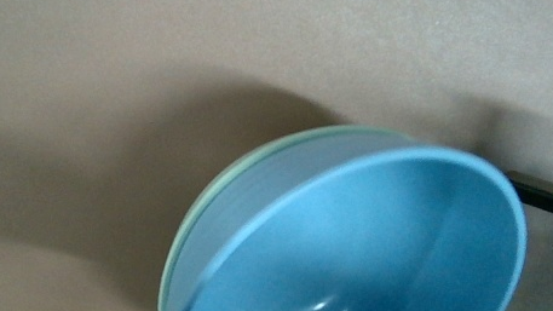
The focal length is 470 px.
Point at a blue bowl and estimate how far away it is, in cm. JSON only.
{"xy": [350, 257], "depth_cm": 20.1}
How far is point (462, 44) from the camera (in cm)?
19.4
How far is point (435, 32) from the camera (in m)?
0.190
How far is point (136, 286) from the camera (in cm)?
23.3
